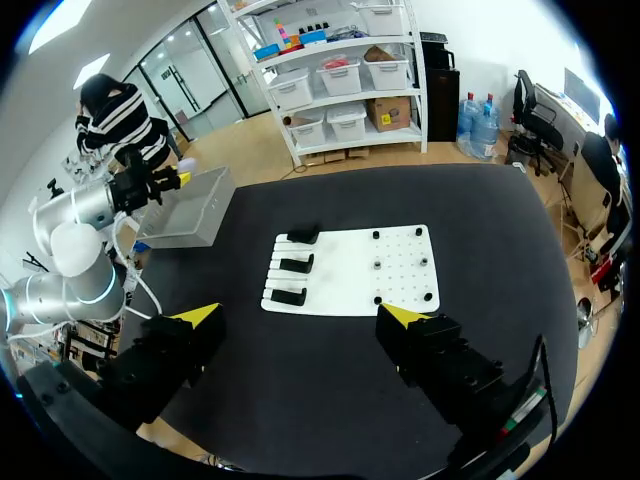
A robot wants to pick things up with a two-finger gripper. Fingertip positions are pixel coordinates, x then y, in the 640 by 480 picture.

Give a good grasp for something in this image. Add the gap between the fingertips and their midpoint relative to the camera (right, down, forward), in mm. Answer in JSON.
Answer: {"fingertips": [[290, 312], [292, 288]], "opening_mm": 44, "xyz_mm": [-27, 111, 338]}

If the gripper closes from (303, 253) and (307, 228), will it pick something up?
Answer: Yes

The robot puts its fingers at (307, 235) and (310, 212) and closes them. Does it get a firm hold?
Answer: No

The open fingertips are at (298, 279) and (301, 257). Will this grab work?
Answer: Yes

